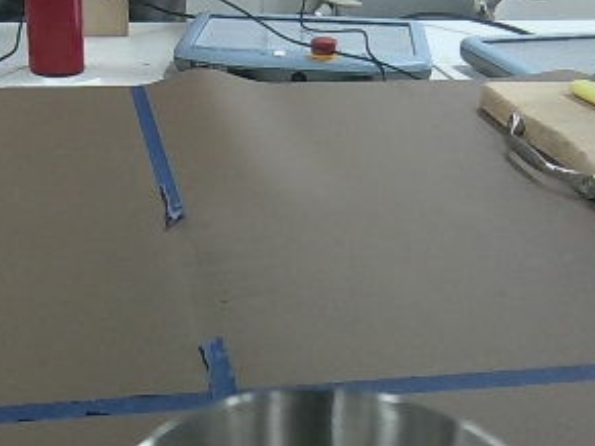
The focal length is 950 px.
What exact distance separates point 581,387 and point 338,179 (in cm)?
22.1

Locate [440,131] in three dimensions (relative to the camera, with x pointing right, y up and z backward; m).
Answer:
(0.093, 0.059, -0.636)

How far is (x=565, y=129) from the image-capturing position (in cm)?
59.4

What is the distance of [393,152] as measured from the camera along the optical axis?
0.593m

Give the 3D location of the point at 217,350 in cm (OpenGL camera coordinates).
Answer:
(-3.1, -5.0, -36.9)

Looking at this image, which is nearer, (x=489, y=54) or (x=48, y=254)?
(x=48, y=254)

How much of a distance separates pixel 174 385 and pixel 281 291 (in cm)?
8.7

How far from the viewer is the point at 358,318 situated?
40.0 centimetres

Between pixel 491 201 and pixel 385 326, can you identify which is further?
pixel 491 201

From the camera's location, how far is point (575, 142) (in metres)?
0.571

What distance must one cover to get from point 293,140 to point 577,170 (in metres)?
0.170

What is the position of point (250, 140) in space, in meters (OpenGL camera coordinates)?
(-0.030, 0.052, -0.599)

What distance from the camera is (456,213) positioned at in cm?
51.1

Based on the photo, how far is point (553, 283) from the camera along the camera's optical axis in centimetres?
44.2

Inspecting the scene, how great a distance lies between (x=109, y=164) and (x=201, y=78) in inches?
7.06

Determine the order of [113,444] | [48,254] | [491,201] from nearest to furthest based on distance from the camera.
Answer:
[113,444]
[48,254]
[491,201]

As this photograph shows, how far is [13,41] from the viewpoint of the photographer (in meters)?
1.216

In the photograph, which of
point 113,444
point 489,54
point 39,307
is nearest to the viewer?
point 113,444

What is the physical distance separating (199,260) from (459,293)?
0.390 ft

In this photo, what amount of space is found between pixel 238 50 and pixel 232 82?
417 millimetres

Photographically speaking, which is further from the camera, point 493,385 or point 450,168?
point 450,168

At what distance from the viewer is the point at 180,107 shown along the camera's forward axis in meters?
0.651

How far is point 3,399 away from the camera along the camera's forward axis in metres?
0.329
